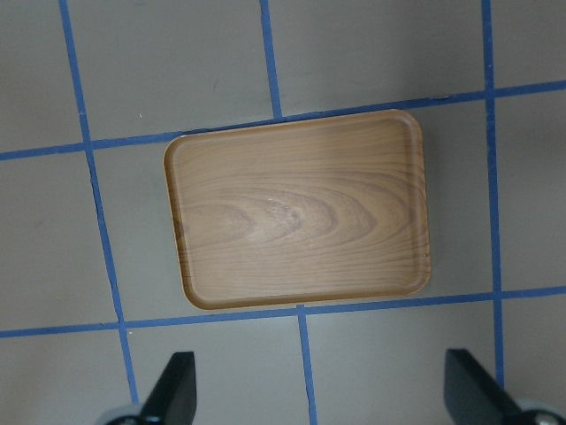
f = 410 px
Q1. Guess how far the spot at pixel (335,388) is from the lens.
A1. 536 millimeters.

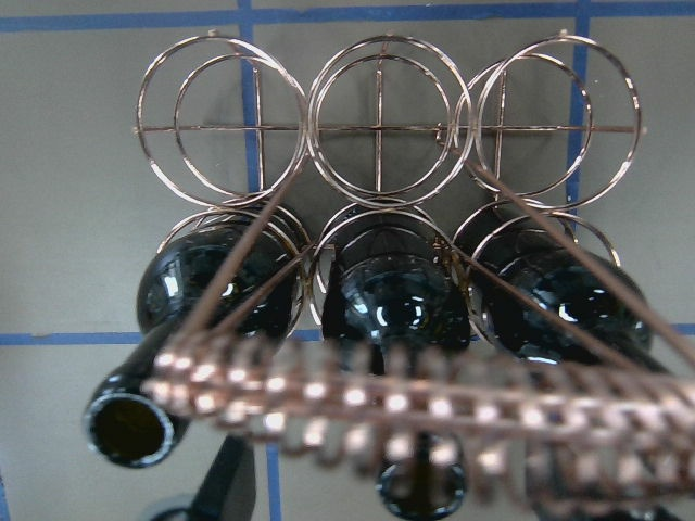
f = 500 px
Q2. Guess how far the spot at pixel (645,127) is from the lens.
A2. 360 millimeters.

